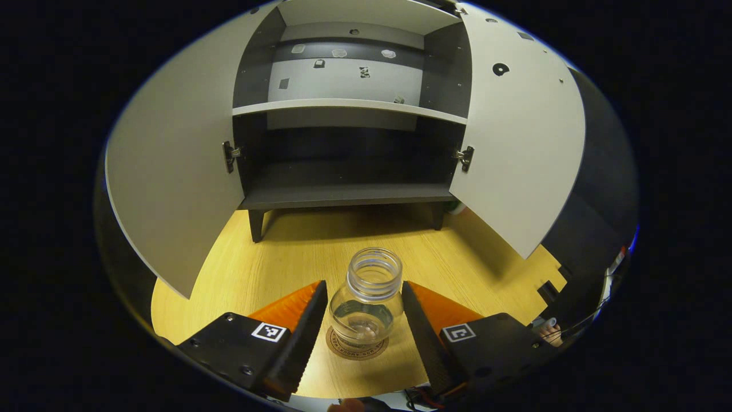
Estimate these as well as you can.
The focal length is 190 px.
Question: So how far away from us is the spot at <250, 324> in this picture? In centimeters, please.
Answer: 6.2 centimeters or so.

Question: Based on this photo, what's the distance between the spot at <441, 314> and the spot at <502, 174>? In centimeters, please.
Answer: Around 25.2 centimeters, point to point.

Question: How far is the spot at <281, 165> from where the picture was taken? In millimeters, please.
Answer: Roughly 435 millimeters from the viewpoint.

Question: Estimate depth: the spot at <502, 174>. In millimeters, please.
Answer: It's about 222 millimeters away.

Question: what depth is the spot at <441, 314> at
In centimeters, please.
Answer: I'd estimate 8.9 centimeters.

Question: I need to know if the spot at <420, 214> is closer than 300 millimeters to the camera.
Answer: No.

